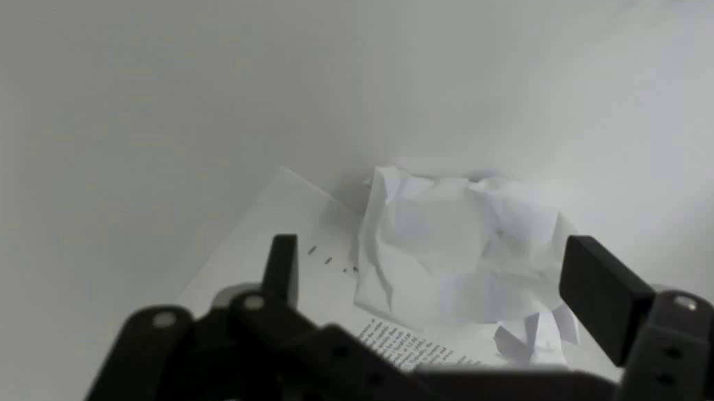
Prompt: Tell me the distance between the crumpled white paper at <461, 243> and the point at <145, 9>. Round it.
Response: 14 centimeters.

Prompt: From the printed sheet at <412, 348>, how far is the point at <50, 37>? Round it.
Response: 21 centimeters.

Prompt: In this image, which is closer: the point at <145, 9> or the crumpled white paper at <461, 243>?
Response: The point at <145, 9>.

Prompt: Compute the depth of the point at <399, 137> in camera coordinates. Round it.
Response: 19 centimeters.

Prompt: Estimate the distance from the camera to the printed sheet at <412, 348>. Round it.
Response: 27 centimeters.

Prompt: Which is further off, the point at <83, 310> or the point at <50, 37>?
Response: The point at <83, 310>.

Prompt: Does the gap between the lens and the point at <317, 27> exceed 37 centimeters? True or false?
Response: False.

